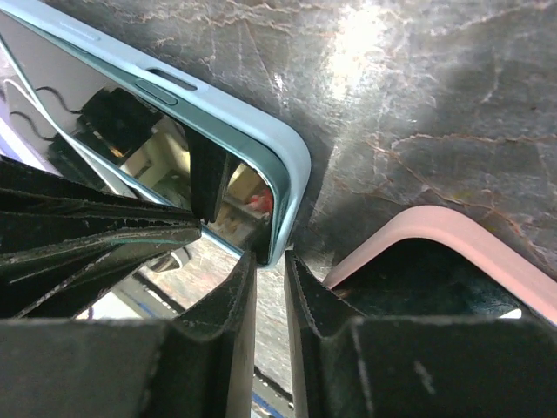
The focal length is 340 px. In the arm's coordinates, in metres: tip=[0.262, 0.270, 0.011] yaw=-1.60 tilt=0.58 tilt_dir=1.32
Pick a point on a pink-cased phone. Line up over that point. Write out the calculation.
Pink-cased phone: pixel (444, 225)
Where the gripper would land: (280, 247)
Gap right in the image ≈ 0.056 m
Gap up in the image ≈ 0.056 m
Image right, in the arm's axes = (cos(yaw), sin(yaw)) = (cos(-1.60), sin(-1.60)) = (-0.029, -1.000)
Image up, in the arm's axes = (-sin(yaw), cos(yaw)) = (1.000, -0.029)
Move = gap right × image right + gap up × image up = 0.056 × (-0.029, -1.000) + 0.056 × (1.000, -0.029) = (0.054, -0.058) m
Target = tip + move = (0.262, 0.270) + (0.054, -0.058) = (0.316, 0.212) m
Length of the move = √(0.054² + (-0.058)²) = 0.079 m
Lined up to begin with (within 0.02 m)? 0.079 ≥ 0.02, so no
